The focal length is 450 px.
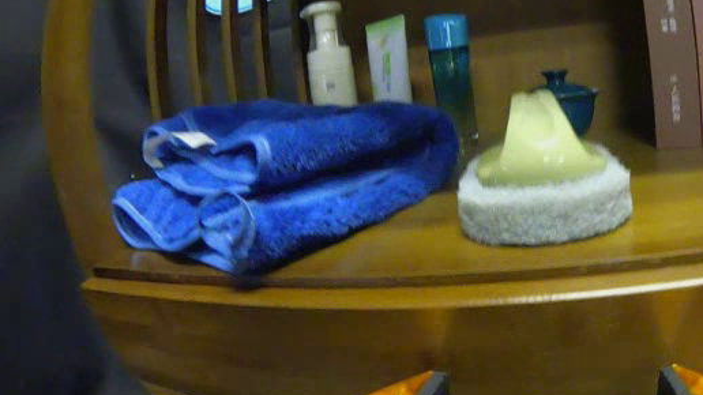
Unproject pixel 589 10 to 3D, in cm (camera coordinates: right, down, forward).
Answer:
(22.7, -23.2, 38.0)

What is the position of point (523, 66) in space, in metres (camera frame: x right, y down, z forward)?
(0.173, -0.163, 0.430)

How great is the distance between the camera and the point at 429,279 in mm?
152

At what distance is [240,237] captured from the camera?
17.7cm

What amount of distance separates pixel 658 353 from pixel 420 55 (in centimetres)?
39.0

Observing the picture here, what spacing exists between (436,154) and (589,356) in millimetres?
190

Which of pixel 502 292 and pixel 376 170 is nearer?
pixel 502 292

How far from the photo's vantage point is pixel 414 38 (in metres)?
0.478

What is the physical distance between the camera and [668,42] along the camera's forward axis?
234mm

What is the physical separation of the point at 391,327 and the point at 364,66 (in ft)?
1.293

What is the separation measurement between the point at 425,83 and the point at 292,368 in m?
0.349

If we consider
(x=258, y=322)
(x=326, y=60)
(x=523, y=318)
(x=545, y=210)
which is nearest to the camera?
(x=523, y=318)

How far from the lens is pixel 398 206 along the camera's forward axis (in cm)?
24.4

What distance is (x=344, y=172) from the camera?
244 mm

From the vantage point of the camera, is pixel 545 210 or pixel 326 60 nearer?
pixel 545 210

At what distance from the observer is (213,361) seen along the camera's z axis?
194 millimetres

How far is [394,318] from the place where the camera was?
0.466 feet
